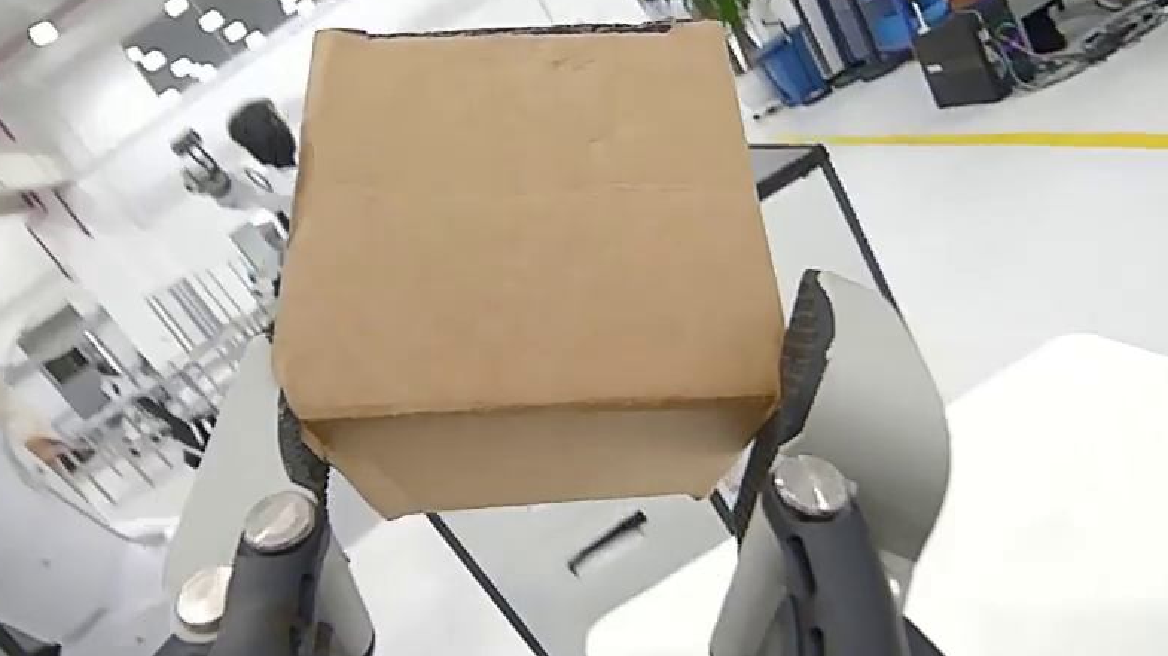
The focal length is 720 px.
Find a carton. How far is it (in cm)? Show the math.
Pixel: (524, 244)
Opposite edges: (284, 276), (772, 264)
Span in pixels = sqrt((772 - 284)^2 + (276 - 264)^2) = 488 px
Actual span: about 7.9 cm
Distance = focal length * actual span / span in pixels = 720 * 7.9 / 488 = 11.7 cm
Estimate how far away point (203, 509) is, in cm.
9.6
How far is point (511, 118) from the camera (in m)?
0.128
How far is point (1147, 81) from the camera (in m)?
2.744
